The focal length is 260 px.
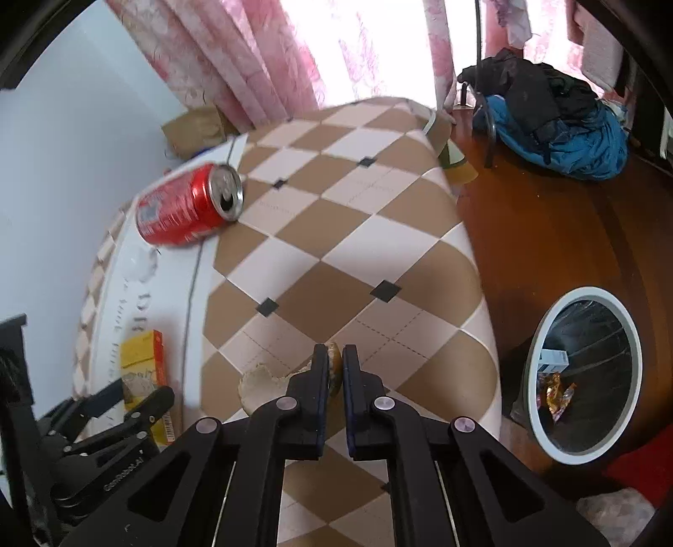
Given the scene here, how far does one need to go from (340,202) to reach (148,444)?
0.730 ft

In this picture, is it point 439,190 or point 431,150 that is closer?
point 439,190

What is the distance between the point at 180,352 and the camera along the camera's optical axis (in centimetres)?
18.7

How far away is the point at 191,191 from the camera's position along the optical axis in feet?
0.589

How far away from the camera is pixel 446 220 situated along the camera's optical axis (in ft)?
0.531

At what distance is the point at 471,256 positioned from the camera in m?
0.153

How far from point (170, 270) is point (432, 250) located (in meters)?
0.243

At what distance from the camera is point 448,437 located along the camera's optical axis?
62 mm

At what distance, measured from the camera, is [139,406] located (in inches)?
5.04

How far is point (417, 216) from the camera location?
16.8 cm

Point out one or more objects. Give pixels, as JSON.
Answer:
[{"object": "orange peel", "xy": [269, 385]}, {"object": "bin", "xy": [589, 370]}]

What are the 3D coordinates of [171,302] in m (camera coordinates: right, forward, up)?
(-0.154, 0.211, -0.016)

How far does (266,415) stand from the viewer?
0.222ft

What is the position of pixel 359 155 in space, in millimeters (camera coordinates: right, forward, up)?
(22, 209, 115)

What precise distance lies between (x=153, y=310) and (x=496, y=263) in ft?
2.255

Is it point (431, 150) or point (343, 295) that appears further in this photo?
point (431, 150)

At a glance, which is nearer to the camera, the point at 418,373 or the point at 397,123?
the point at 418,373
